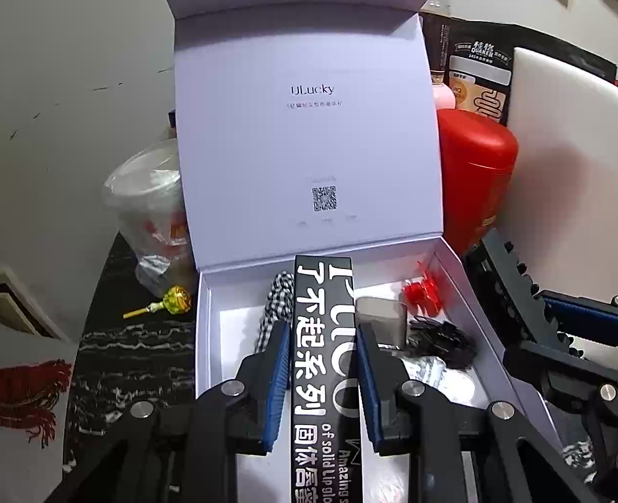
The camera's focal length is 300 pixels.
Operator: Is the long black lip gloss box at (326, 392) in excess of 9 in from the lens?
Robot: No
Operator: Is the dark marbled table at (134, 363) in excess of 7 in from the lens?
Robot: Yes
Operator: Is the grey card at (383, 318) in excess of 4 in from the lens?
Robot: Yes
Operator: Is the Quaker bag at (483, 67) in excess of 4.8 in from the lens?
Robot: Yes
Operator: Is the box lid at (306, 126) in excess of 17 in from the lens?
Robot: No
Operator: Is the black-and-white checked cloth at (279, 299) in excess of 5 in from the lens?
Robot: Yes
